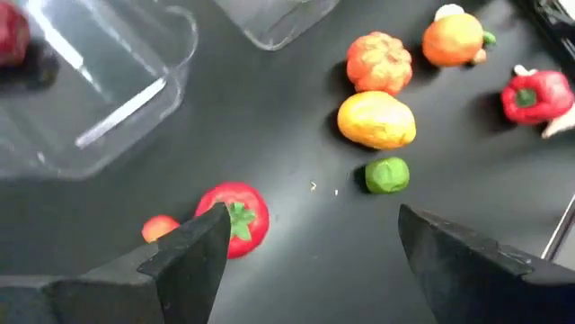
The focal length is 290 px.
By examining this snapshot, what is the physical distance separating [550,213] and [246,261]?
19.02 inches

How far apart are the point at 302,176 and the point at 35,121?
26.6 cm

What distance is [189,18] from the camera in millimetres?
329

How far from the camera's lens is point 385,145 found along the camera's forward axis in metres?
0.338

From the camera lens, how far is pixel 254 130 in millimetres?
331

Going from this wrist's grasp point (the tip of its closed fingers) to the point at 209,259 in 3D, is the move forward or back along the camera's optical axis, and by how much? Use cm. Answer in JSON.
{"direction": "back", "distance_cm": 2.5}

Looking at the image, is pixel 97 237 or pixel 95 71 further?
pixel 95 71

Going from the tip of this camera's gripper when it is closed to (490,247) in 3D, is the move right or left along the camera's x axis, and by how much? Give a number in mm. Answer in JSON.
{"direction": "right", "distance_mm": 39}

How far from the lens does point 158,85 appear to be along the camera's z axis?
1.001ft

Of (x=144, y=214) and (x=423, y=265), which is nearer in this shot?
(x=423, y=265)

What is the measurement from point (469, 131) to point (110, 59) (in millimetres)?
479

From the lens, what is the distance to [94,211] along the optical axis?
270 mm

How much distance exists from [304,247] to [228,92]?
19.4cm

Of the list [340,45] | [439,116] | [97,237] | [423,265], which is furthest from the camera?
[439,116]

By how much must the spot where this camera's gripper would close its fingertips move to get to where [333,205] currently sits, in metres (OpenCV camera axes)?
(0.041, 0.029, 0.235)

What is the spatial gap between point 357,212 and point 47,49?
366mm

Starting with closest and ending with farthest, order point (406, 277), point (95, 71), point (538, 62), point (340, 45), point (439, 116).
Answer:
point (95, 71) → point (406, 277) → point (340, 45) → point (439, 116) → point (538, 62)

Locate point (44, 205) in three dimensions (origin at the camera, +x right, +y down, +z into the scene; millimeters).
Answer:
(-221, 37, 259)

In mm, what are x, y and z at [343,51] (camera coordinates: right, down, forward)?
(72, -151, 389)

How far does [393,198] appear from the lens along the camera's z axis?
372 mm

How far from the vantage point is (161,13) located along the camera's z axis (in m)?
0.320

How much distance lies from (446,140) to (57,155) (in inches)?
18.39

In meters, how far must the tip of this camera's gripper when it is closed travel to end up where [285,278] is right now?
0.229

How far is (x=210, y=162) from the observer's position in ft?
1.015

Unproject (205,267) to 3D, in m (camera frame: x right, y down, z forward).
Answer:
(-0.024, 0.029, 0.081)

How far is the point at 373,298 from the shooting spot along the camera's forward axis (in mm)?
340

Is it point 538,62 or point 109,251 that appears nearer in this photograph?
point 109,251
